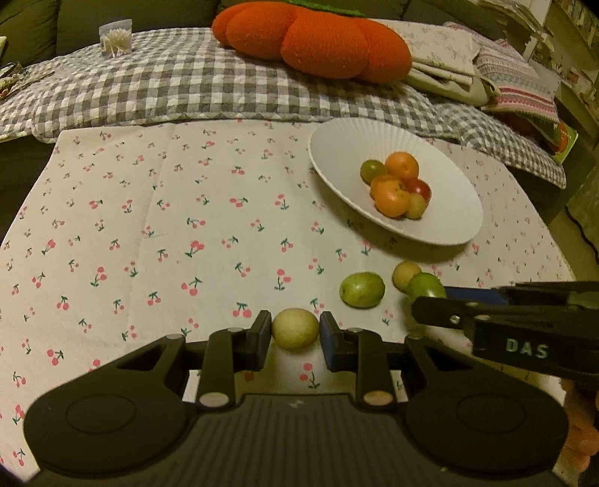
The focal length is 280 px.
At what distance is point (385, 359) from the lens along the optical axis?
0.08m

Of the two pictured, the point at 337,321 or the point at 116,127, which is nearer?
the point at 337,321

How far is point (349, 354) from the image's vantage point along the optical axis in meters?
0.10

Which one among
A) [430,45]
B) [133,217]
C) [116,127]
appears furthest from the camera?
[430,45]

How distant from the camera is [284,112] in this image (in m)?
0.35

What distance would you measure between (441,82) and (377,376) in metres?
0.70

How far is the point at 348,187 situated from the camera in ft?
0.91

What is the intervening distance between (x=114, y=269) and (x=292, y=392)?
0.17 m

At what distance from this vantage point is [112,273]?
0.19 meters

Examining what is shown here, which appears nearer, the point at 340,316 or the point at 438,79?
the point at 340,316

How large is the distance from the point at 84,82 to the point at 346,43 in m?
0.40

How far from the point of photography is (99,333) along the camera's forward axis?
16.2cm

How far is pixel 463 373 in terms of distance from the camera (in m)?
0.06

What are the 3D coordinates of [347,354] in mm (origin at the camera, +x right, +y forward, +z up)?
(20, 104, -41)

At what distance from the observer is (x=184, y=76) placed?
12.42 inches

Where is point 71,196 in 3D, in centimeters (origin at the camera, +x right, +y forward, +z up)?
(-24.6, 22.9, 6.1)

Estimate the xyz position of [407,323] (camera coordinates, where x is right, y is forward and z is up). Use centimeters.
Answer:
(9.3, 21.3, -5.9)

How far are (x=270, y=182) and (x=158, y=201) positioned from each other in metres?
0.12

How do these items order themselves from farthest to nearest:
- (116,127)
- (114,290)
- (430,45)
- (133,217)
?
(430,45)
(116,127)
(133,217)
(114,290)

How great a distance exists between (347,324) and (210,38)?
2.193 feet

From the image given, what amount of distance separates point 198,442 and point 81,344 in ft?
0.58

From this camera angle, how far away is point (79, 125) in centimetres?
28.3

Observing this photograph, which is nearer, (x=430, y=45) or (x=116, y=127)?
(x=116, y=127)
